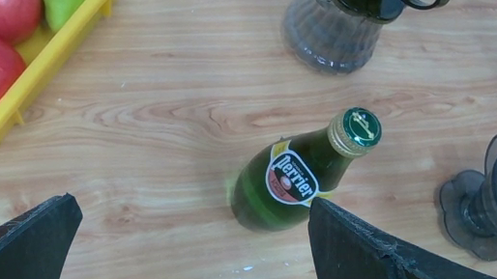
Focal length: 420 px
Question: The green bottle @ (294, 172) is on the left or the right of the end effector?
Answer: right

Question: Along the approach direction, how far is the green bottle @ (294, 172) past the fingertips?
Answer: 92 mm

